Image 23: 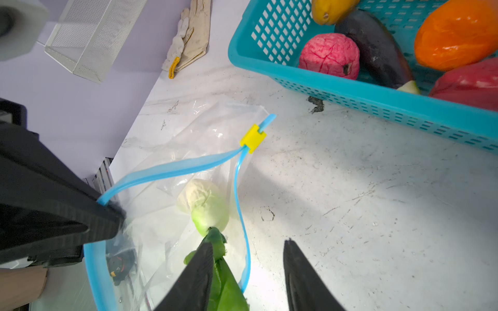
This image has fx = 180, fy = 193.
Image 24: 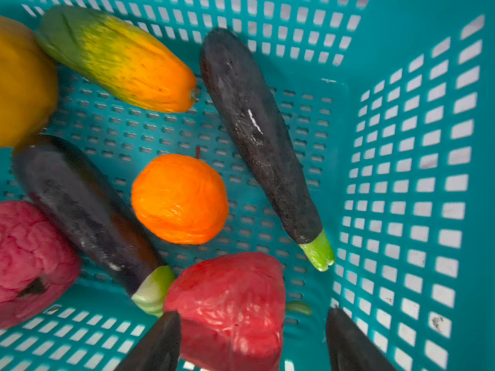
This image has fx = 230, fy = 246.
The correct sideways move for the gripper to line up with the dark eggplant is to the left.
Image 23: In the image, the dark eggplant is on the right.
